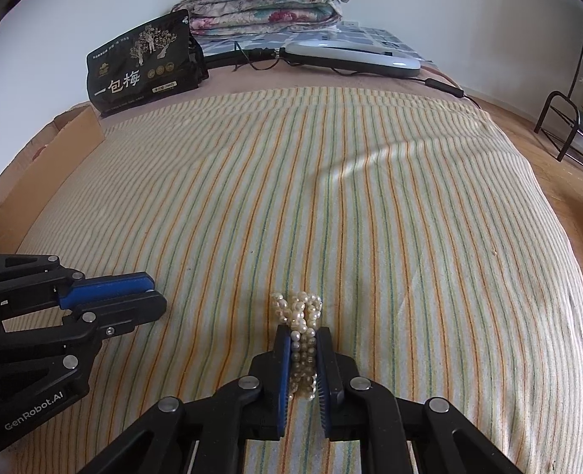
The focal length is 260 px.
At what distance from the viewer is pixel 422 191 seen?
0.171 m

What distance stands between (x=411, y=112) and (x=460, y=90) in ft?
0.656

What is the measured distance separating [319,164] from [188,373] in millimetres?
164

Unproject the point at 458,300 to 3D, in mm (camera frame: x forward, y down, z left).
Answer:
(120, 33, -93)

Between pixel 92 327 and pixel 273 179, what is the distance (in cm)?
14.8

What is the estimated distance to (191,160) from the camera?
0.689 ft

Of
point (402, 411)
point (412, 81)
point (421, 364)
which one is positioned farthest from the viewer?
point (412, 81)

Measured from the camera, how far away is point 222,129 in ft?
0.783

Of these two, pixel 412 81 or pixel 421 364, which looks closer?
pixel 421 364

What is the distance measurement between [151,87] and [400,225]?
448 mm

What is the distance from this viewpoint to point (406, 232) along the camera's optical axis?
0.488 feet

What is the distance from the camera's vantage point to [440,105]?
0.271 m

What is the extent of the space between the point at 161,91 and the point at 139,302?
403 millimetres

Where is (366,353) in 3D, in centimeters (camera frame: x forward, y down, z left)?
(10.8, 5.3, -3.5)

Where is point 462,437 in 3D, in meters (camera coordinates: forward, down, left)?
(0.044, 0.054, -0.048)

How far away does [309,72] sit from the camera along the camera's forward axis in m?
0.357

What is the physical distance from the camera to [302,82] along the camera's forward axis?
325 mm

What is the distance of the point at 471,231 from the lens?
14.8 cm

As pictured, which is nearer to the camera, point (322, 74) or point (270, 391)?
point (270, 391)

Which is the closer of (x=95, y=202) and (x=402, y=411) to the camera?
(x=402, y=411)

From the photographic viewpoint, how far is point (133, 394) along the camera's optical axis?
0.099 meters

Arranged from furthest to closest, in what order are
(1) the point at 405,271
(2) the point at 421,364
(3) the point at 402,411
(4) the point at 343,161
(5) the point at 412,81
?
(5) the point at 412,81
(4) the point at 343,161
(1) the point at 405,271
(2) the point at 421,364
(3) the point at 402,411
